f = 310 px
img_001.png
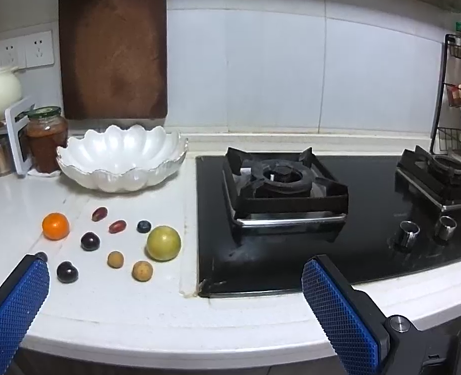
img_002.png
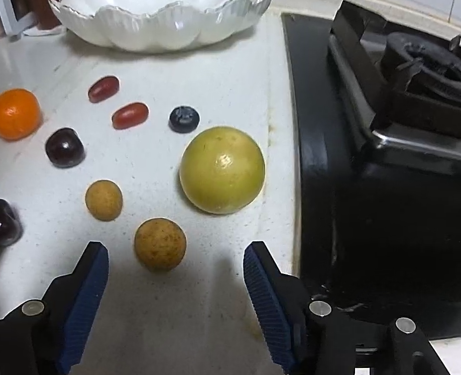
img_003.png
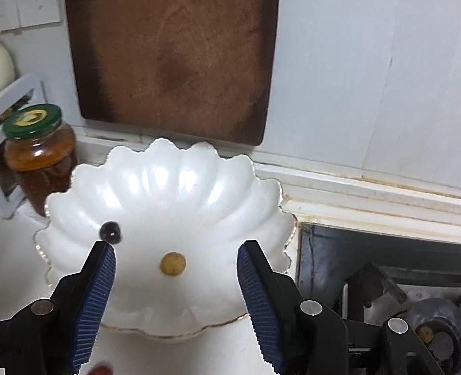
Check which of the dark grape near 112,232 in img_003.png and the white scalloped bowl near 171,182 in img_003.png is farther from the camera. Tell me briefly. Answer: The white scalloped bowl is the farther one.
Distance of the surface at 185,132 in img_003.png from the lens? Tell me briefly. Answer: That's 400 millimetres.
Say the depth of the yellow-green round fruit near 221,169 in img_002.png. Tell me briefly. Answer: Roughly 155 millimetres from the viewpoint.
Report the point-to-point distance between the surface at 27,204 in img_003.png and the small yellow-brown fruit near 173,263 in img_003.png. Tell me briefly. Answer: About 258 millimetres apart.
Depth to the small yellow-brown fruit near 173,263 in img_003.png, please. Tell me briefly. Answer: Approximately 331 millimetres.
